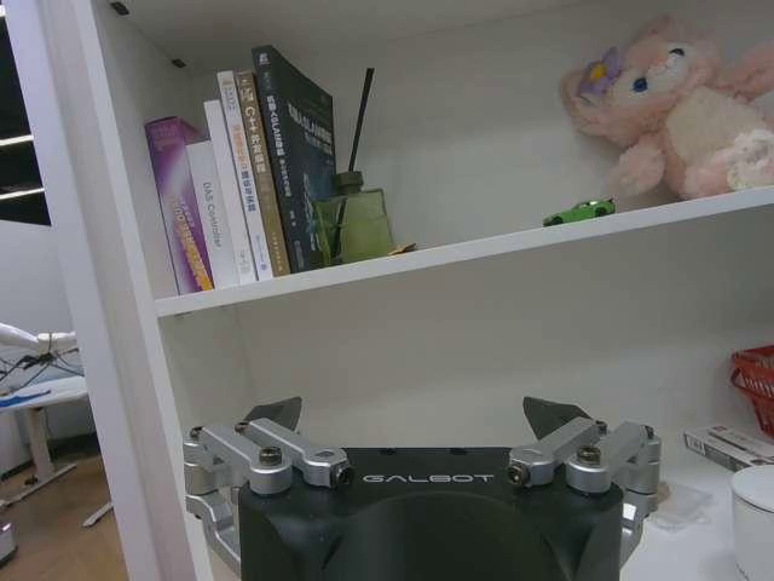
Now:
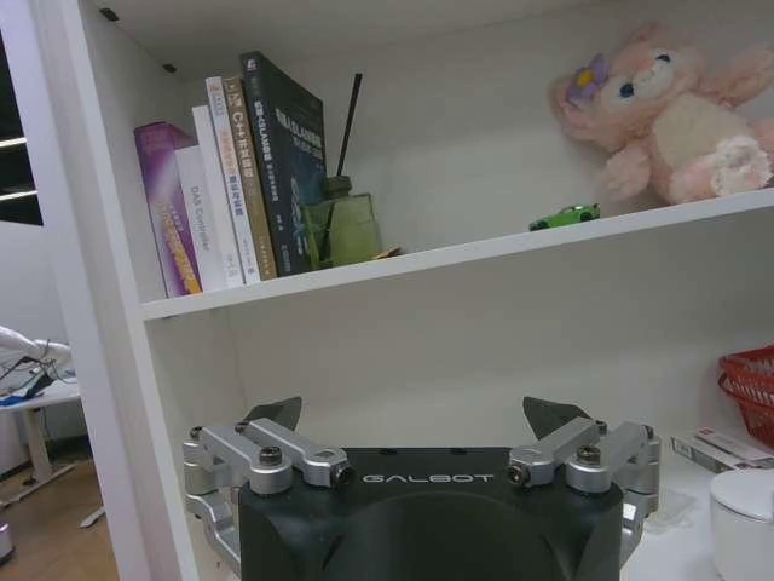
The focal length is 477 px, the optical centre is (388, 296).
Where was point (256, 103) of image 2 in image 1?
[269, 98]
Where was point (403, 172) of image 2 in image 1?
[413, 168]
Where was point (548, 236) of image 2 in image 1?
[562, 232]
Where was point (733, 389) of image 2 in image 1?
[746, 385]
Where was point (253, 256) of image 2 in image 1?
[266, 252]
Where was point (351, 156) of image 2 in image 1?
[362, 151]
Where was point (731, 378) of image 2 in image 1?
[743, 374]
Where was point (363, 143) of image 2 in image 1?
[373, 139]
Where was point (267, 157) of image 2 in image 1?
[280, 152]
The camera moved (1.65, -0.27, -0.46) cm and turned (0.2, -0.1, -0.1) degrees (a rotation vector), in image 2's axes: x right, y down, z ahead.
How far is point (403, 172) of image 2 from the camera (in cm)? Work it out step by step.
Same point in image 1: (413, 168)
Lens distortion: small
Without the rotation = (413, 168) rotated by (-0.2, 0.1, 0.1) degrees = (414, 170)
Parallax in x = 414 - 403 = 11 px
Pixels from centre = 414 - 388 = 26 px
Depth = (focal length * move right - pixels from centre * move ahead) / parallax = (477 * 1.65 - 26 * (-0.46)) / 11 = (787.05 - (-11.96)) / 11 = 799.01 / 11 = 72.6 cm
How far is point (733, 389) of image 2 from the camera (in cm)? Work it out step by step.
Same point in image 1: (746, 385)
Lens distortion: small
Without the rotation = (746, 385) rotated by (-0.2, 0.1, 0.1) degrees = (747, 387)
Parallax in x = 747 - 733 = 14 px
Pixels from centre = 747 - 388 = 359 px
Depth = (focal length * move right - pixels from centre * move ahead) / parallax = (477 * 1.65 - 359 * (-0.46)) / 14 = (787.05 - (-165.14)) / 14 = 952.19 / 14 = 68.0 cm
